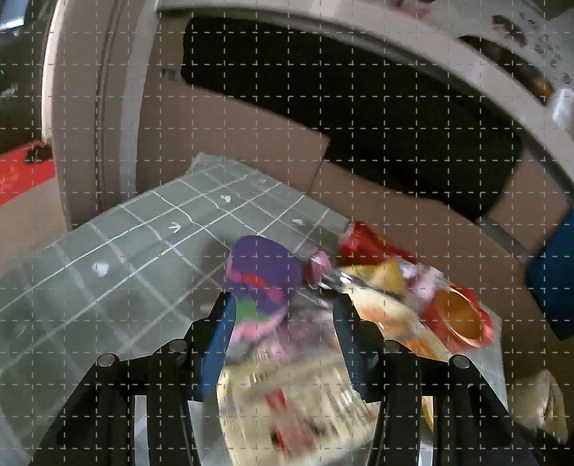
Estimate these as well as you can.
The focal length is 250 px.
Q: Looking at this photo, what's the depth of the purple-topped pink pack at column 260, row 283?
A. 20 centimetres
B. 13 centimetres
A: A
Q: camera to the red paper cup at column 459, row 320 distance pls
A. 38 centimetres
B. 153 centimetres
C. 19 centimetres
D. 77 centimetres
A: C
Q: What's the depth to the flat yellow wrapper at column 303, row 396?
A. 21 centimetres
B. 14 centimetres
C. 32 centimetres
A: B
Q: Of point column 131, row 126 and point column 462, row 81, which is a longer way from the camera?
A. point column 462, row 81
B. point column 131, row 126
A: B
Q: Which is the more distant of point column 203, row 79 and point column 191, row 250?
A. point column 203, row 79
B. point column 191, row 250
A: A
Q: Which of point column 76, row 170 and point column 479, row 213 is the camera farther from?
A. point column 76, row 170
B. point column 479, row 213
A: A
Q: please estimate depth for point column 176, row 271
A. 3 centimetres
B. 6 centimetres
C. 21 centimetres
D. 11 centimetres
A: C
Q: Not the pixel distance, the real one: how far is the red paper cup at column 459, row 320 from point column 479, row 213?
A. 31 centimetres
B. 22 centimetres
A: B
